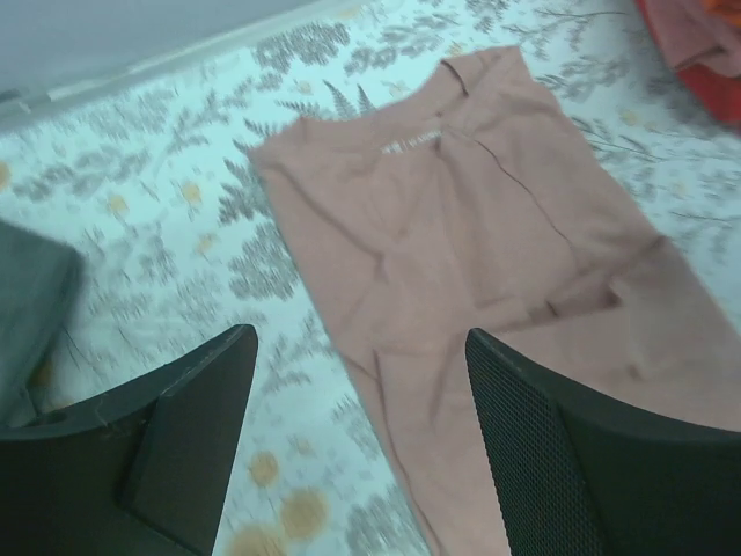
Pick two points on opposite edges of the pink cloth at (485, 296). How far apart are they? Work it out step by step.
Physical span ≈ 24.4 cm
Edges: (346, 363), (646, 221)
Span in pixels = sqrt((646 - 346)^2 + (363 - 221)^2) = 332 px
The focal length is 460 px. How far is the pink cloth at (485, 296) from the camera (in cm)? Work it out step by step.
Distance = focal length * physical span / span in pixels = 460 * 24.4 / 332 = 33.8 cm
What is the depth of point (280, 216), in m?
0.336
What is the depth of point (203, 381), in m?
0.104
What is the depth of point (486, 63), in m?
0.363
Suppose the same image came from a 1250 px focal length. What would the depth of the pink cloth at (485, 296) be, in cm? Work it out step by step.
Distance = focal length * physical span / span in pixels = 1250 * 24.4 / 332 = 91.9 cm
